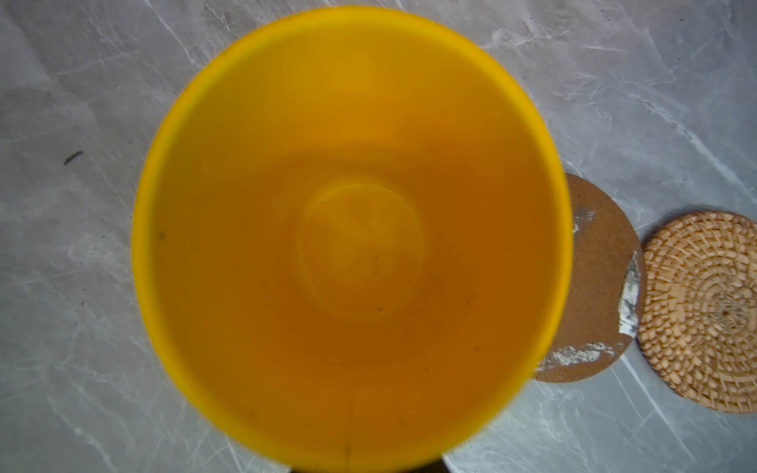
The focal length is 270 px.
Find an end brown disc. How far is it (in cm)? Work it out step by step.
Location: (595, 336)
Edge pixels: (582, 378), (612, 199)
Size in pixels = sqrt((612 - 582)^2 + (378 - 199)^2) = 181 px
Actual size: about 9.5 cm
Distance = focal length * actual size / size in pixels = 270 * 9.5 / 181 = 14.2 cm
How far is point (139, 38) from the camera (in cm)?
17.1
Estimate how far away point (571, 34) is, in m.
0.176
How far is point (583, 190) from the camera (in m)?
0.152
